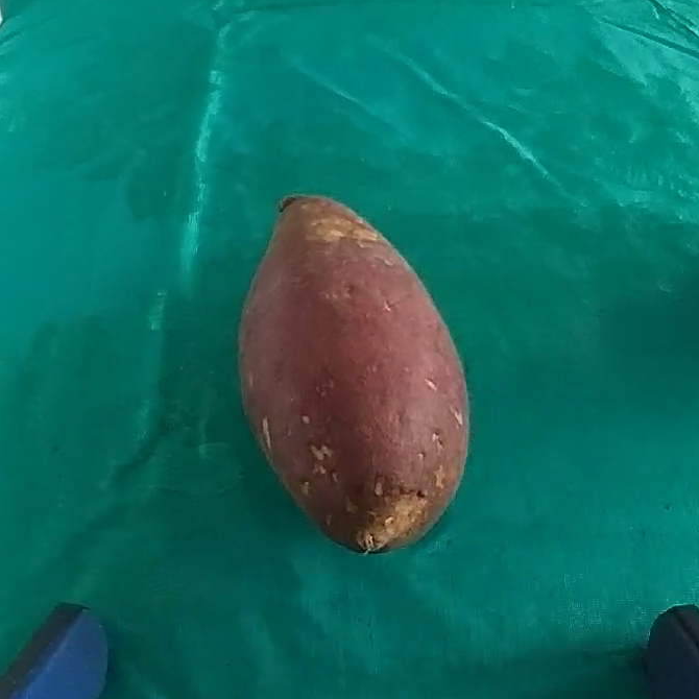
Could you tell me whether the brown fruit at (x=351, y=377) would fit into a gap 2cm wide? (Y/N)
N.
